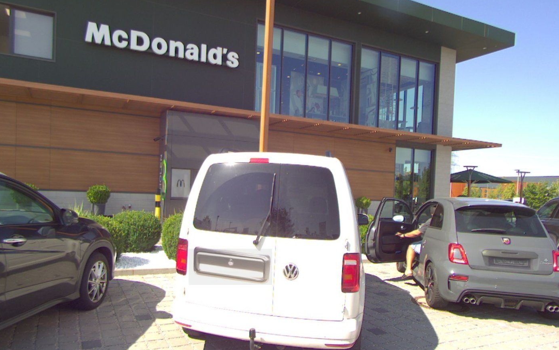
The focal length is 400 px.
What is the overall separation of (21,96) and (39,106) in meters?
0.57

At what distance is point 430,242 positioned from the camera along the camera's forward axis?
567 cm

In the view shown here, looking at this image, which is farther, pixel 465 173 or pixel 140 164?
pixel 465 173

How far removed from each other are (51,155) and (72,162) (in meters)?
0.65

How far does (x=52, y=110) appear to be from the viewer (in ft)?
40.6

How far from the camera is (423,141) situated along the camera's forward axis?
2079 cm

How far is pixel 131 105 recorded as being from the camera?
13.6 meters

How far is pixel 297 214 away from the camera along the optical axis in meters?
3.16

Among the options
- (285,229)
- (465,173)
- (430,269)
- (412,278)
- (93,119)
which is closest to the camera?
(285,229)

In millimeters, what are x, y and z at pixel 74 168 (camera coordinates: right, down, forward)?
(-6854, -219, 12674)

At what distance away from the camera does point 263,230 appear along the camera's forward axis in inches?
124

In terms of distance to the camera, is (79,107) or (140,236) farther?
(79,107)

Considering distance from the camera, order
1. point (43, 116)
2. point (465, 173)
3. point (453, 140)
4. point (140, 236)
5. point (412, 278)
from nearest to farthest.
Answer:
point (412, 278), point (140, 236), point (43, 116), point (453, 140), point (465, 173)

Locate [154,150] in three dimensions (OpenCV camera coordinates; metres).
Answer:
(-4.54, -0.84, 14.01)

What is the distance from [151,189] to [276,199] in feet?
38.2

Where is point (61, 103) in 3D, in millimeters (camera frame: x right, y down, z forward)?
(-7168, -2268, 12522)

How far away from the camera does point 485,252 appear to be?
208 inches

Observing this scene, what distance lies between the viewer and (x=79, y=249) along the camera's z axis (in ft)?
13.7

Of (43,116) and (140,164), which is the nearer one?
(43,116)

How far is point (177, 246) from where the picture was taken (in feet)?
11.2

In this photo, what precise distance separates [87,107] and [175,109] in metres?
2.96

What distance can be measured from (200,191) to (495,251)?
12.6ft

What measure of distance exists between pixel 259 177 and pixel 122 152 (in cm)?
1156
